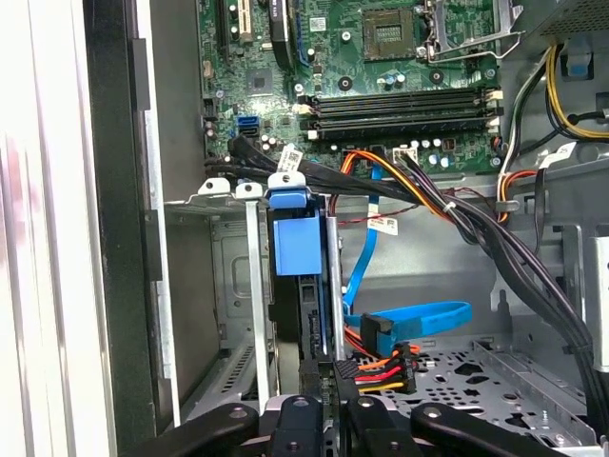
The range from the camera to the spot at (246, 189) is 0.178 meters.
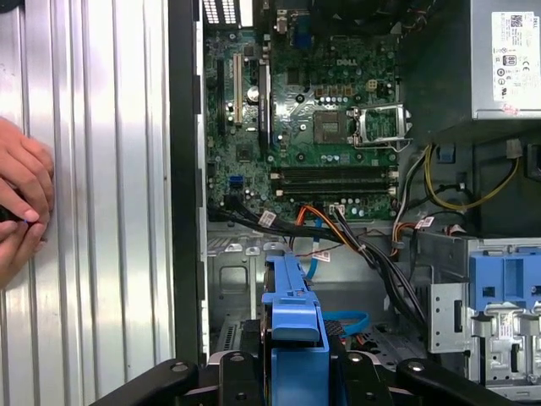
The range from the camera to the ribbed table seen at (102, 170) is 0.439 meters.
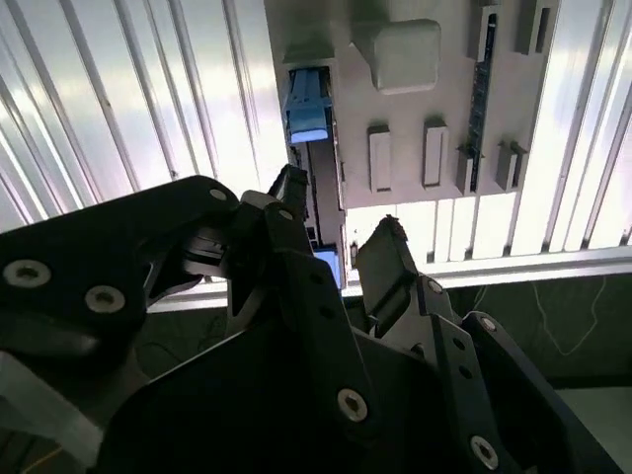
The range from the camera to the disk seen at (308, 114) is 0.178 meters.
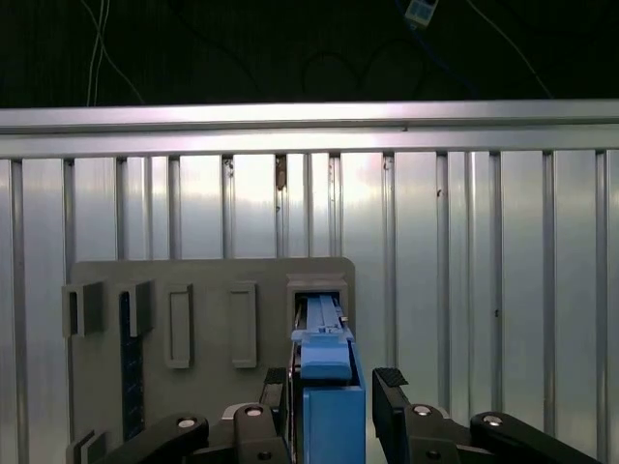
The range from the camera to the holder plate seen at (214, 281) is 0.278 meters.
